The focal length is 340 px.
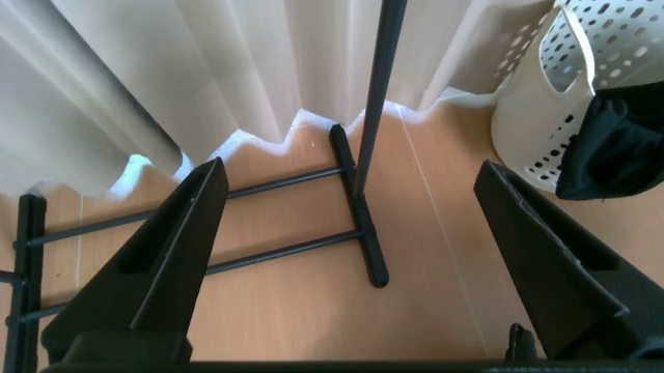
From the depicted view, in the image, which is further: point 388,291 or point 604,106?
point 388,291

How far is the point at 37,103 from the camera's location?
58.7cm

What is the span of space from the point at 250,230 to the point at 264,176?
142 millimetres

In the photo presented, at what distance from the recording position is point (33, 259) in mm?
758

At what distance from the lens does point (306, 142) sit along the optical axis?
0.88m

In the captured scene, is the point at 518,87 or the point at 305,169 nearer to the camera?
the point at 518,87

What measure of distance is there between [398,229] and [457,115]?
0.37 m

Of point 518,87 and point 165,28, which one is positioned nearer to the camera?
point 165,28

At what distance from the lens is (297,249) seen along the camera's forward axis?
2.483 ft

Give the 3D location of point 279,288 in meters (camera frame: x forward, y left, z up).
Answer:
(0.738, 0.107, -0.225)

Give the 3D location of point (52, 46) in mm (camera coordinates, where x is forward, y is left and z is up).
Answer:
(456, 374, 189)

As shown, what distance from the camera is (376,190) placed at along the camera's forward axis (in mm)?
829

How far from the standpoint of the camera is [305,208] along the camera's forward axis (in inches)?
31.87

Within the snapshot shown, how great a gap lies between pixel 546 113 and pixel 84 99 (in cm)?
85.8

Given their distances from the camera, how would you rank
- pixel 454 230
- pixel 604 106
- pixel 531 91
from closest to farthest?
1. pixel 604 106
2. pixel 531 91
3. pixel 454 230

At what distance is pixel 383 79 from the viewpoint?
0.40 m

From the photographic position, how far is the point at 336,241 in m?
0.76

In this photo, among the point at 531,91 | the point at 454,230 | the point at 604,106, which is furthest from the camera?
the point at 454,230

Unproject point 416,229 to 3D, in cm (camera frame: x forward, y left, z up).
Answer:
(78.8, -20.4, -10.2)

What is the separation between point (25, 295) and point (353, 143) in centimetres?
80.6

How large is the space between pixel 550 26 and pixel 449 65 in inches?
8.63

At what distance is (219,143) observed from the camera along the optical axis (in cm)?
81.9

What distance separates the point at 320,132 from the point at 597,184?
0.59 m
